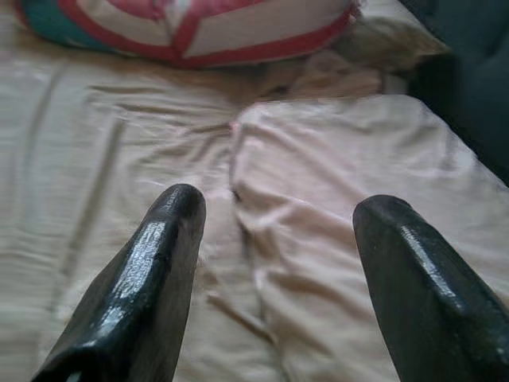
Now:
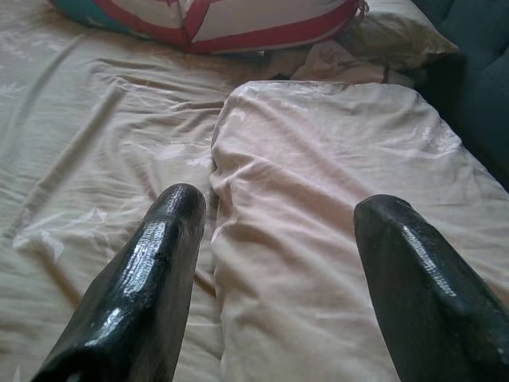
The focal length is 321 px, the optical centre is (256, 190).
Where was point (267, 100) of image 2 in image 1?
[283, 127]
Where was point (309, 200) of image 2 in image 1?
[354, 241]
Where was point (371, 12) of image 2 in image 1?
[362, 17]
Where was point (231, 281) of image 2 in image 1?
[294, 334]
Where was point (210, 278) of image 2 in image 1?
[260, 323]
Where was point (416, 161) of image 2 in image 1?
[439, 182]
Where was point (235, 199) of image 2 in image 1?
[280, 246]
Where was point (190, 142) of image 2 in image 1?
[204, 171]
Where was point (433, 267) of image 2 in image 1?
on the gripper
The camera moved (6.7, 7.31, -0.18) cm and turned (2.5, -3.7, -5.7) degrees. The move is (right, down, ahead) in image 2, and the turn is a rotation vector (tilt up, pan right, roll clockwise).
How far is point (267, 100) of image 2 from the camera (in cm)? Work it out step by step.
Match in image 1: (283, 127)
Lens distortion: small
Corrected for the turn = (283, 127) rotated by (-2.5, 3.7, 5.7) degrees = (309, 145)
Parallax in y = 145 − 100 = 45 px
Pixels from centre = 145 − 190 = -45 px
Depth = (focal length × move down − pixels from centre × move ahead) / parallax = (321 × 7.31 − (-45) × (-0.18)) / 45 = (2346.51 − 8.1) / 45 = 2338.41 / 45 = 52.0 cm
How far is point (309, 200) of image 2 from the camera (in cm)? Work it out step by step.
Match in image 1: (354, 241)
Lens distortion: small
Corrected for the turn = (354, 241) rotated by (-2.5, 3.7, 5.7) degrees = (372, 268)
Parallax in y = 268 − 200 = 68 px
Pixels from centre = 268 − 190 = 78 px
Depth = (focal length × move down − pixels from centre × move ahead) / parallax = (321 × 7.31 − 78 × (-0.18)) / 68 = (2346.51 − (-14.04)) / 68 = 2360.55 / 68 = 34.7 cm
